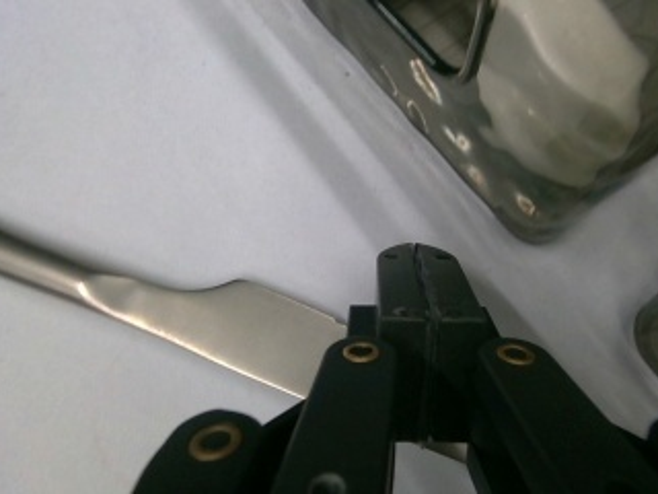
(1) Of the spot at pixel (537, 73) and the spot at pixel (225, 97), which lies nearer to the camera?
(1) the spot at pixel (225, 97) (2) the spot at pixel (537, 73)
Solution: 2
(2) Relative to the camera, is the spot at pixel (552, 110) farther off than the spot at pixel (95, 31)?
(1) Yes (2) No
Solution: 2
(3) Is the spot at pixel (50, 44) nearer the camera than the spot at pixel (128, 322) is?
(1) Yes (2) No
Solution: 2
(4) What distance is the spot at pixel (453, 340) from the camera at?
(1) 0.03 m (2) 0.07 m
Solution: 2
